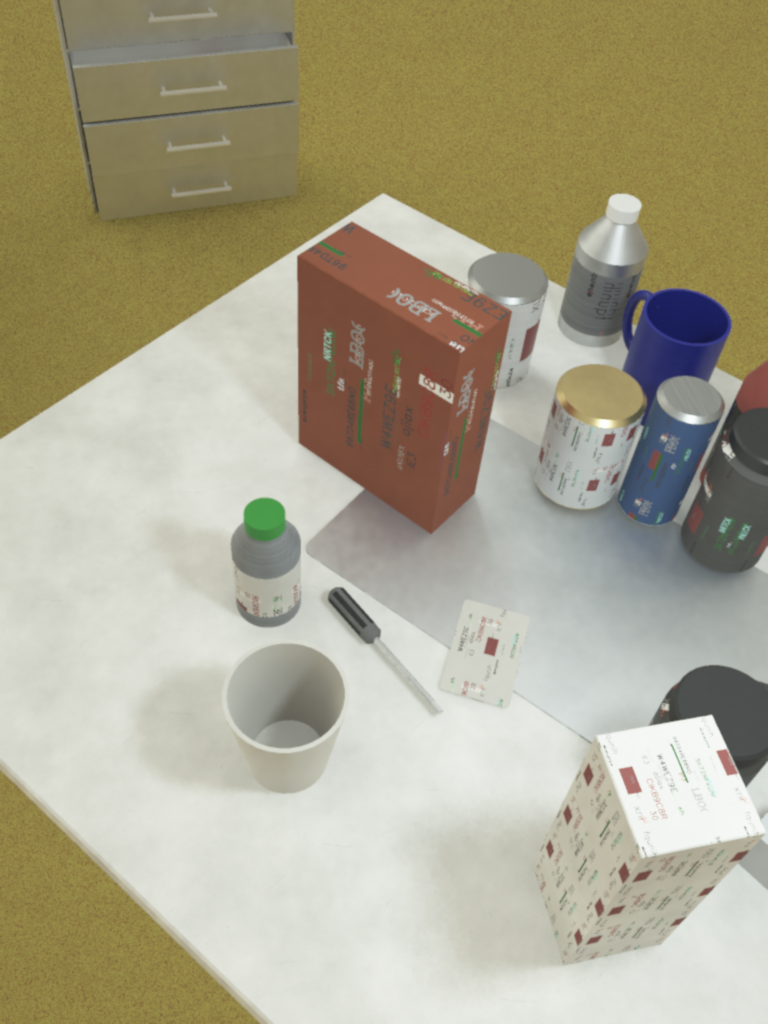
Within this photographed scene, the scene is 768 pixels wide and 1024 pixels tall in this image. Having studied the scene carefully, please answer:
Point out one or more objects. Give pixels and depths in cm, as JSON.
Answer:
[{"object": "box", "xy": [395, 372], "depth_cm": 74.3}]

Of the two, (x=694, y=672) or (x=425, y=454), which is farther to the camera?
(x=425, y=454)

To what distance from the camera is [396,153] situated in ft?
9.557

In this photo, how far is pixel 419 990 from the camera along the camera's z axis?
24.23 inches

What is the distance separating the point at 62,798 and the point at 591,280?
0.653 meters

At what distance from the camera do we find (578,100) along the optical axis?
10.421 feet

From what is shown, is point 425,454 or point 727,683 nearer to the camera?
point 727,683

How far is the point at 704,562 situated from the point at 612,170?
2382 mm

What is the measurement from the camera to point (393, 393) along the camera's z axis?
0.760 m

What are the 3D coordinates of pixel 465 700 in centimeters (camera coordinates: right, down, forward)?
(6.1, 14.2, 74.6)

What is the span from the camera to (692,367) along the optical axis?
88.0cm

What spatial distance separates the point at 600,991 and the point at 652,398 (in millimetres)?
513

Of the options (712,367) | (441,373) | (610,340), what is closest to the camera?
(441,373)

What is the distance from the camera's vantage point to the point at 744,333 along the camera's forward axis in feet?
8.161

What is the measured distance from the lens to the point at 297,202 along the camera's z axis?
2.726 m

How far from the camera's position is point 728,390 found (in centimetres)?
98.2

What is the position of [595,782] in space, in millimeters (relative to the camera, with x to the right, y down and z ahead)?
(114, 145, 533)

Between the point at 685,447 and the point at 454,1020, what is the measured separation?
44.6cm
